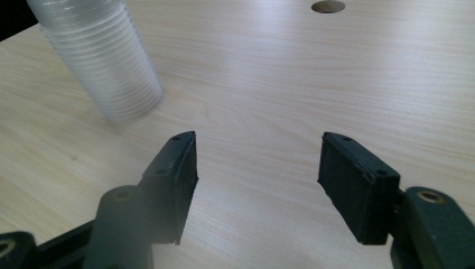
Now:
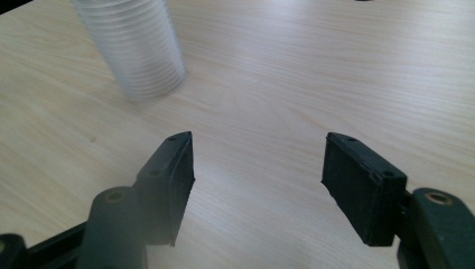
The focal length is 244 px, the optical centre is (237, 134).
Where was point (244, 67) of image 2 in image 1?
[219, 82]
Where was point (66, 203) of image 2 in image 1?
[48, 221]
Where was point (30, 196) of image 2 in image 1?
[13, 217]
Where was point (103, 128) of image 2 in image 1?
[85, 147]
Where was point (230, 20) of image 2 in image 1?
[206, 39]
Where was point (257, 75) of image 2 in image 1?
[230, 89]
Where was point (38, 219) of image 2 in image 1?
hidden
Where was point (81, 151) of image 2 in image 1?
[63, 171]
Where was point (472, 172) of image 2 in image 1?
[425, 165]
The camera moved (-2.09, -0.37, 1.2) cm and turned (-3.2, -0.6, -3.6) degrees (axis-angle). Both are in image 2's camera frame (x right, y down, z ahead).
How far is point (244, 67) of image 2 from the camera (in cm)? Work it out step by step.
Match in image 1: (219, 82)
Lens distortion: small
Corrected for the turn = (219, 82) rotated by (3.2, 0.6, 3.6) degrees = (225, 67)
Parallax in x = 225 - 244 = -19 px
Pixels from centre = 225 - 237 = -12 px
Depth = (focal length * move right - pixels from centre * move ahead) / parallax = (244 * (-2.09) - (-12) * 1.2) / (-19) = (-509.96 - (-14.4)) / (-19) = -495.56 / (-19) = 26.1 cm
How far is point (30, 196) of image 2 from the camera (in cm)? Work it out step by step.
Match in image 1: (13, 217)
Lens distortion: small
Corrected for the turn = (13, 217) rotated by (3.2, 0.6, 3.6) degrees = (17, 188)
Parallax in x = 17 - 30 = -13 px
Pixels from centre = 17 - 237 = -220 px
Depth = (focal length * move right - pixels from centre * move ahead) / parallax = (244 * (-2.09) - (-220) * 1.2) / (-13) = (-509.96 - (-264)) / (-13) = -245.96 / (-13) = 18.9 cm
